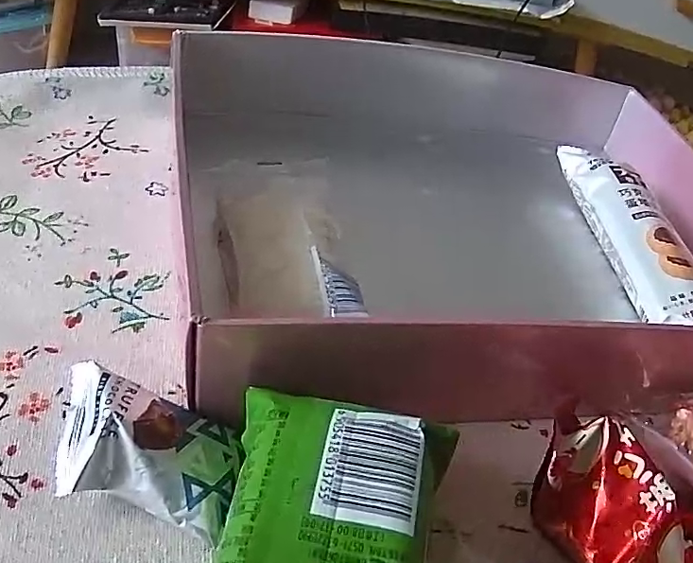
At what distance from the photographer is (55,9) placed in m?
0.944

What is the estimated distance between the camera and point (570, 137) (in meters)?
0.384

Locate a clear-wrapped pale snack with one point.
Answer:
[278, 250]

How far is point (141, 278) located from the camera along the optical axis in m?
0.241

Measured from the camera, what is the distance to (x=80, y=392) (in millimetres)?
181

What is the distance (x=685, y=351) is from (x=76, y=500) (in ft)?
0.638

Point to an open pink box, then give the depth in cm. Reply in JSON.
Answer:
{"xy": [505, 363], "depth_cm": 20.0}

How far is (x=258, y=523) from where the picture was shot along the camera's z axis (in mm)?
129

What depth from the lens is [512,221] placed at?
0.311 meters

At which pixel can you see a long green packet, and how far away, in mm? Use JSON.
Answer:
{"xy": [325, 553], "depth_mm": 125}

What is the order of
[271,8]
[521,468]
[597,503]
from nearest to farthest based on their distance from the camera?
[597,503]
[521,468]
[271,8]

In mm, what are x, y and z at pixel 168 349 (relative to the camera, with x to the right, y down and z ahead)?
(-56, 21, 218)

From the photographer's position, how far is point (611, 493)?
17.6 centimetres

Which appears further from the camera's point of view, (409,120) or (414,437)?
(409,120)

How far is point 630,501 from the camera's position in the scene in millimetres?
173

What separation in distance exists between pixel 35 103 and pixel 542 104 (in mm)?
263

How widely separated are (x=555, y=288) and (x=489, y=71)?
0.449ft

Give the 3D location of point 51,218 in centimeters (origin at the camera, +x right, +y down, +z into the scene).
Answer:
(-11.4, -2.9, 26.0)

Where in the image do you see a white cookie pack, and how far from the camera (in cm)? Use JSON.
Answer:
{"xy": [647, 240], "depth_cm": 27.6}

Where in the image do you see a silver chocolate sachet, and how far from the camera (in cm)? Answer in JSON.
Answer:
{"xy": [136, 448], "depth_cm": 16.9}

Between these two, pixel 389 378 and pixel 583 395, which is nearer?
pixel 389 378

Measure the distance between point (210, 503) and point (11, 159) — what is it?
7.91 inches
